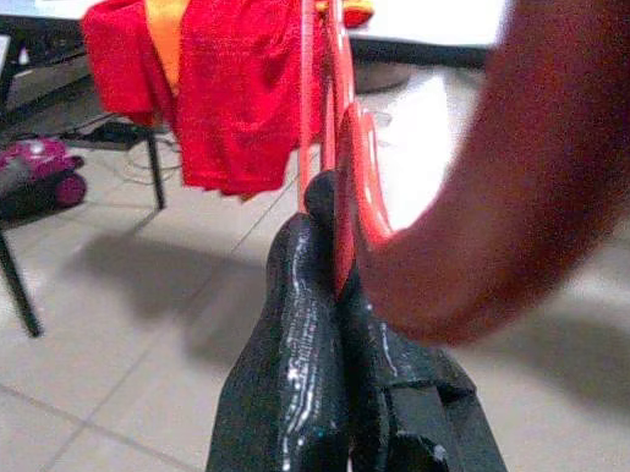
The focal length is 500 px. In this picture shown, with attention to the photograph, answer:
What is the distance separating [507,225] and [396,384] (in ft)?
0.084

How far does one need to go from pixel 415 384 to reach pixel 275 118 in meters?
0.480

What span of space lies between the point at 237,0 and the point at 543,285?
522mm

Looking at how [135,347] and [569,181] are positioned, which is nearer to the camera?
[569,181]

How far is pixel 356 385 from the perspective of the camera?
0.218ft

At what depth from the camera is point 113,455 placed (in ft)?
2.713

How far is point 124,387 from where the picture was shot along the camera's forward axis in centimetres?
93.4

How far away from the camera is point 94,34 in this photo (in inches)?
22.07

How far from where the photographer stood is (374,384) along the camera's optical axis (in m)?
0.065

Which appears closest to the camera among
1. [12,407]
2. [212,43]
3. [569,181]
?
[569,181]

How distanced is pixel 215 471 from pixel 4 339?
114.7 centimetres

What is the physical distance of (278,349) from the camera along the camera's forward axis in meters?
0.066

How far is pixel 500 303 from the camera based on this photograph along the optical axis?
0.068 metres

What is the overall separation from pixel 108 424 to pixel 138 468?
0.107m

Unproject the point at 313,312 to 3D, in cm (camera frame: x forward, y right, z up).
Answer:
(7.0, 0.0, -1.1)

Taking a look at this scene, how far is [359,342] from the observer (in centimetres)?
6.9

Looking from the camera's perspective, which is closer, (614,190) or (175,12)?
(614,190)

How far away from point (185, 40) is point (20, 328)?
80.8cm

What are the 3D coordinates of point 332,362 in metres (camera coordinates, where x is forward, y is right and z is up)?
(0.066, 0.002, -0.017)

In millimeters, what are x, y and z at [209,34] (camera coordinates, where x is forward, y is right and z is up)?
(517, -111, 213)

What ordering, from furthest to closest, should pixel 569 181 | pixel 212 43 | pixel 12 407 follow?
pixel 12 407 → pixel 212 43 → pixel 569 181

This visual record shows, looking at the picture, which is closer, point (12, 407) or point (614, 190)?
point (614, 190)

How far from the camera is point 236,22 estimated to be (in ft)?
1.671
